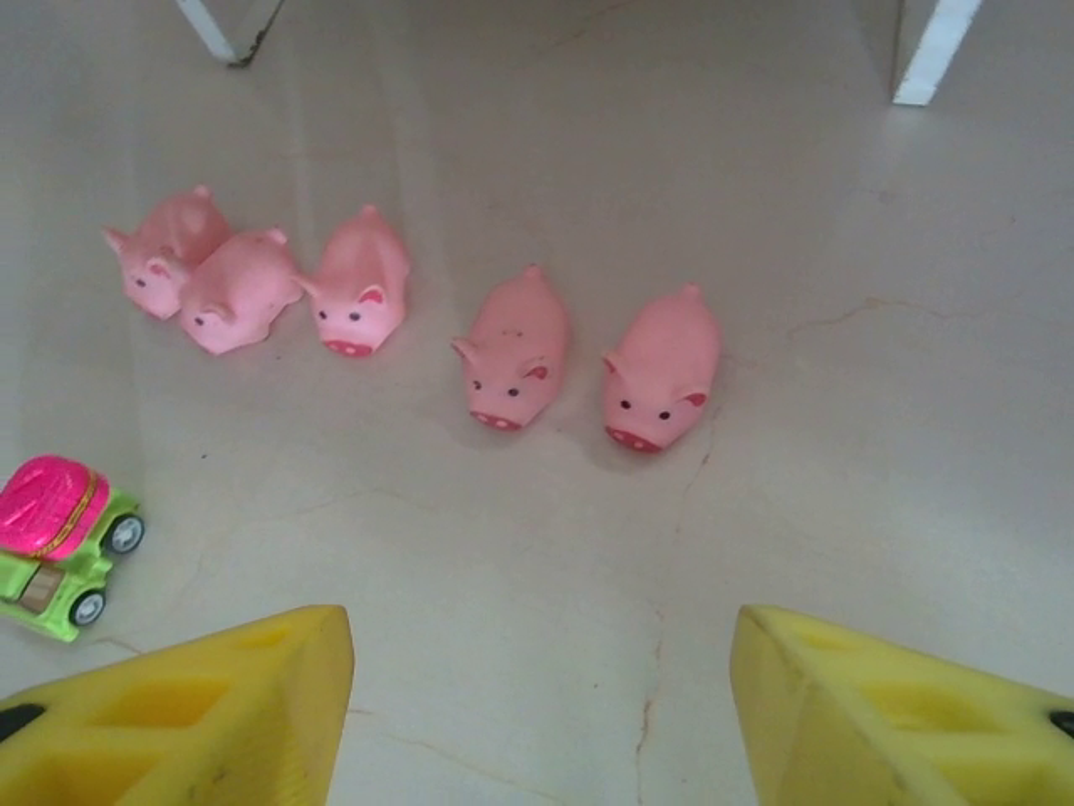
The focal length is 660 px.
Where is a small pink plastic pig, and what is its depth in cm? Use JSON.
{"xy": [512, 351], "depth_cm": 19.6}
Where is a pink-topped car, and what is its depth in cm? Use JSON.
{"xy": [61, 511], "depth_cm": 19.2}
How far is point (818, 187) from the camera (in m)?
0.23
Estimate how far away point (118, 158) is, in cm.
28.8
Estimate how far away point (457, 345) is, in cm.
19.8
